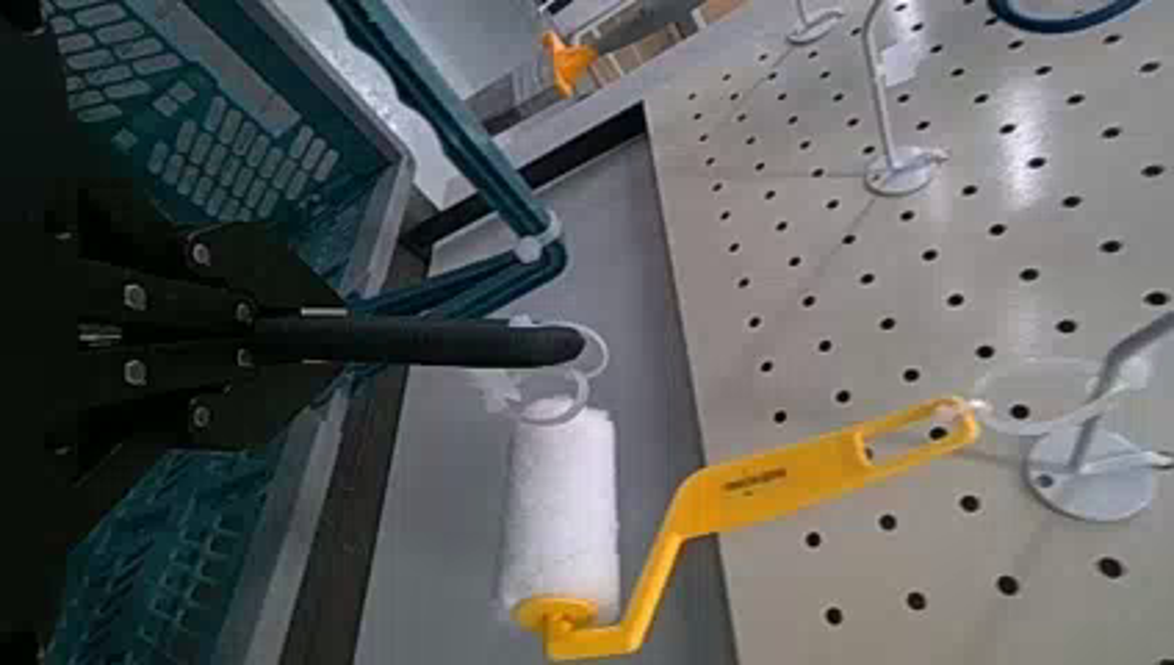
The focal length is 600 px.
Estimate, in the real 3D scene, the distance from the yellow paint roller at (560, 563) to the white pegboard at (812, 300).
It's about 7.5 inches.
